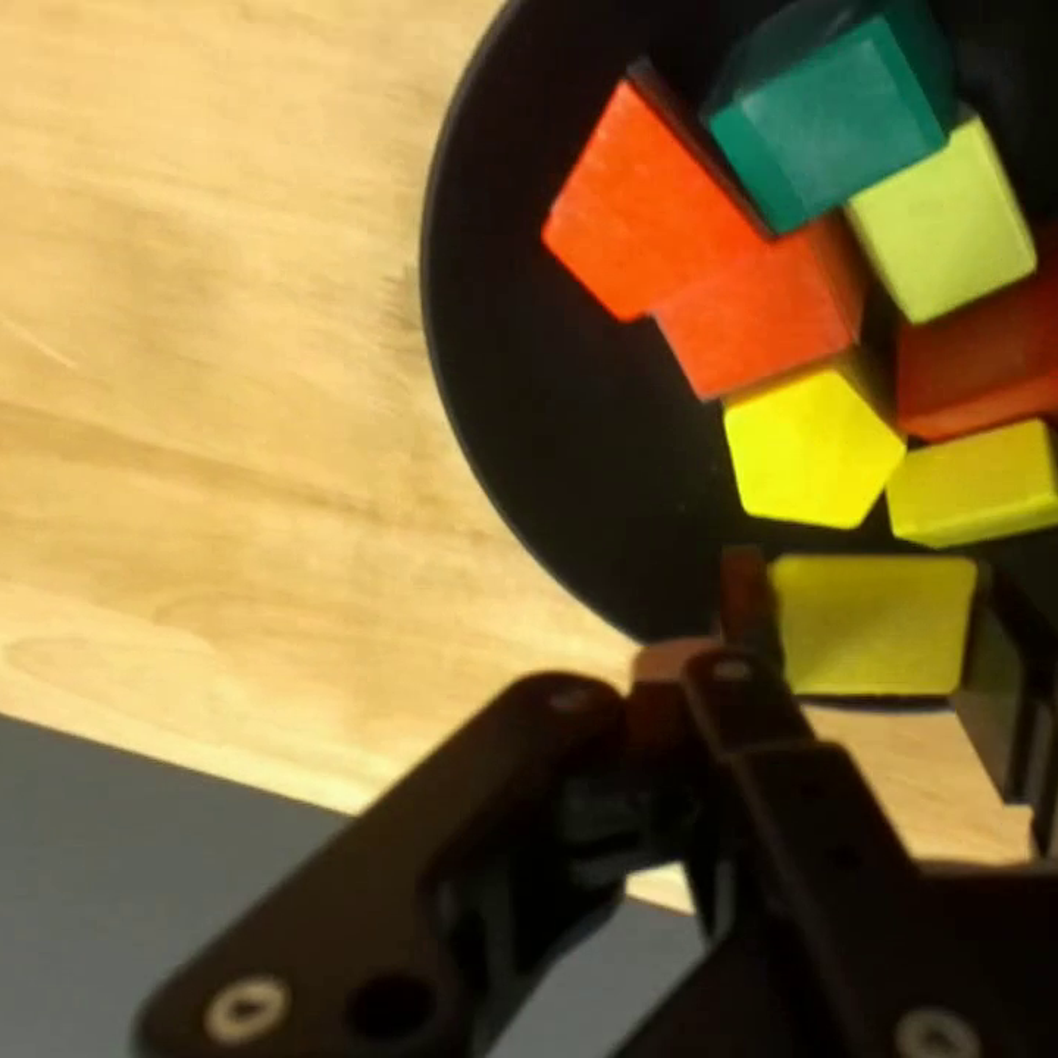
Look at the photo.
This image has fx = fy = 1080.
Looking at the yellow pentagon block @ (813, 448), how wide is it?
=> 3.7 cm
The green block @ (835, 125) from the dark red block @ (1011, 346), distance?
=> 5.8 cm
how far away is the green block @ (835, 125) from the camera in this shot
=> 19.3 cm
